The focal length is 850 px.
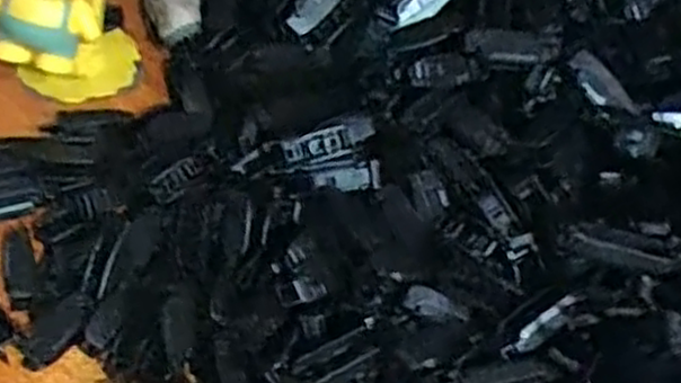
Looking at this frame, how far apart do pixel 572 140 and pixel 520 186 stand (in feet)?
0.13

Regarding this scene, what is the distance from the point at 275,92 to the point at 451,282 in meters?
0.17

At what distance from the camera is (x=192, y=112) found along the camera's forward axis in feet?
1.74

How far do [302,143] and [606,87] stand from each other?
16.3cm

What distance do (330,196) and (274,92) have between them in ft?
0.31

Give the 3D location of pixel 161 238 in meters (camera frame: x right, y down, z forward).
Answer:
(-0.099, 0.026, 0.463)

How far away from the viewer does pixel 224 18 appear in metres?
0.55

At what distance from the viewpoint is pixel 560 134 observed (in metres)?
0.46

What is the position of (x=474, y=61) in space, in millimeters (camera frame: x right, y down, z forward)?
(70, -70, 486)

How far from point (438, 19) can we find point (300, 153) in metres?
0.12

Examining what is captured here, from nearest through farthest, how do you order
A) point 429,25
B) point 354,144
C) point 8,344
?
point 8,344 → point 354,144 → point 429,25

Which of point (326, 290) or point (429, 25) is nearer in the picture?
point (326, 290)

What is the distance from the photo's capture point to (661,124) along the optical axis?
47.3cm

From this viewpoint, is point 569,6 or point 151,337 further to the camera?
point 569,6

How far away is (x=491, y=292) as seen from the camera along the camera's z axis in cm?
42.0

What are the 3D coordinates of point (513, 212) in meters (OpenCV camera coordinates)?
(0.082, 0.011, 0.437)

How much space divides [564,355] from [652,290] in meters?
0.05

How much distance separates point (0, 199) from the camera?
477 millimetres

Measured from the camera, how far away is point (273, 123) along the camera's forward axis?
0.51 meters

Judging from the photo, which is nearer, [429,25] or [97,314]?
[97,314]

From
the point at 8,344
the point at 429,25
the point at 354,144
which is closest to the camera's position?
the point at 8,344

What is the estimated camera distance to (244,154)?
503 mm

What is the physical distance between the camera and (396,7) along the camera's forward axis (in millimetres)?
521
